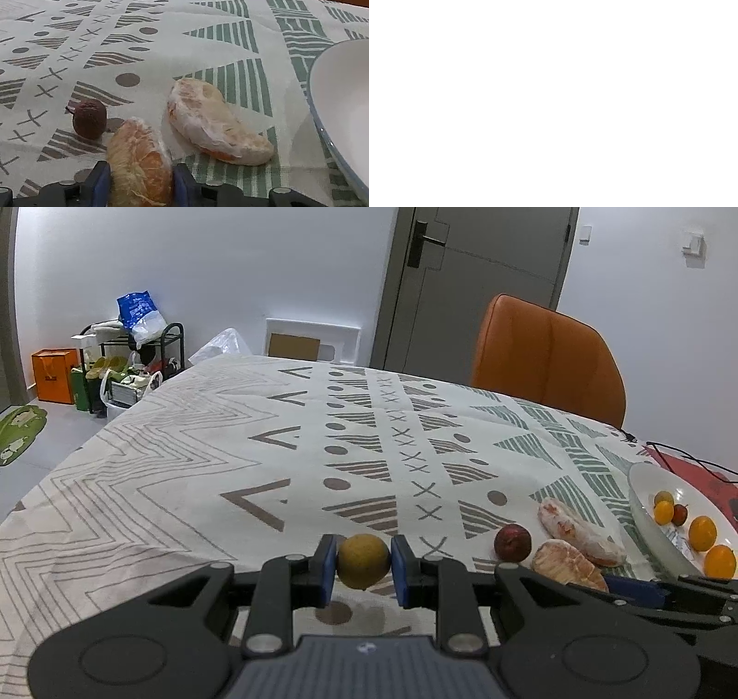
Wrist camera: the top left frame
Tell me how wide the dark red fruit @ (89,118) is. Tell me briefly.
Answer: I'd estimate 2.3cm.
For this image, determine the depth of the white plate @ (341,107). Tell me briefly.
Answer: Roughly 18.3cm from the viewpoint.
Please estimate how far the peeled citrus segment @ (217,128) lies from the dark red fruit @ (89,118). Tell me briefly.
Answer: approx 7.9cm
